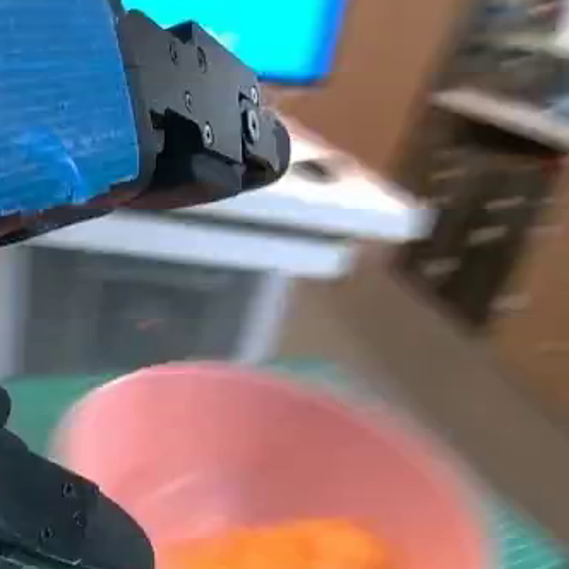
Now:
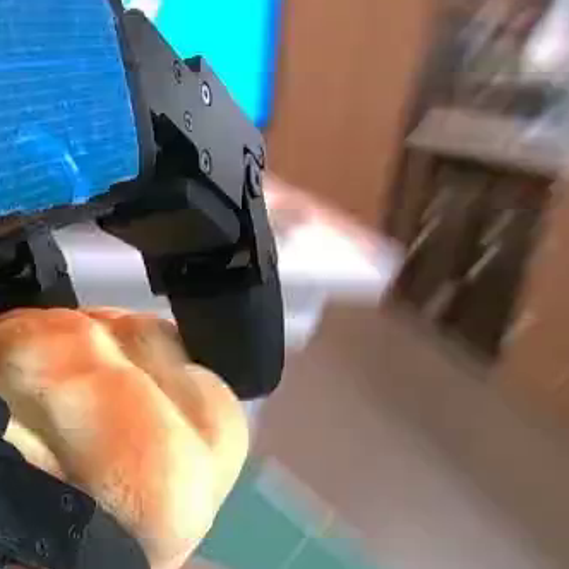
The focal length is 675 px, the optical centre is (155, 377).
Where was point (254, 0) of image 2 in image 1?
out of view
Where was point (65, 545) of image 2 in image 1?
on the gripper
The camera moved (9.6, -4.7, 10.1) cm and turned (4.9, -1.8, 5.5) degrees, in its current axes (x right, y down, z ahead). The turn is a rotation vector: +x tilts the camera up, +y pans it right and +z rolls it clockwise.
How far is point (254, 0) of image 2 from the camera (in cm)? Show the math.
Same point in image 1: out of view, so can't triangulate
Depth: about 82.4 cm
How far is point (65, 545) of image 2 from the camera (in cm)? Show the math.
Same point in image 1: it moves with the camera, so can't triangulate
Depth: about 10.6 cm
